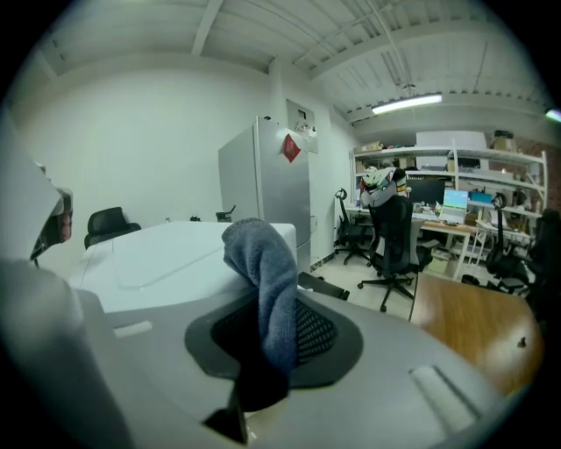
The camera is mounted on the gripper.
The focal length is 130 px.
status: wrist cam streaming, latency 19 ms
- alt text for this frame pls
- Fisheye wrist view of gripper holding blue-grey cloth
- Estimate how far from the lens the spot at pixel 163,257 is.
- It's roughly 12.7 cm from the lens.
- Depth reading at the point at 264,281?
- Maybe 8.4 cm.
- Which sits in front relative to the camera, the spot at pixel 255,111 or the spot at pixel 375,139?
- The spot at pixel 255,111, by the look of it.
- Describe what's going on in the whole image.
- A fisheye camera looks past a gripper with a blue-grey cloth hanging in front of it. Behind are a tall silver cabinet or fridge with a red diamond decoration, a white surface on the left and a wooden tabletop on the right. Further back there are black office chairs, desks with screens and white shelving.
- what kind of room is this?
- It looks like an office or lab workspace with white walls, desks and rolling chairs.
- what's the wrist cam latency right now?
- The wrist cam latency is 19 ms.
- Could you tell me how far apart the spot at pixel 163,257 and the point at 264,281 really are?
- Approximately 13.7 cm.
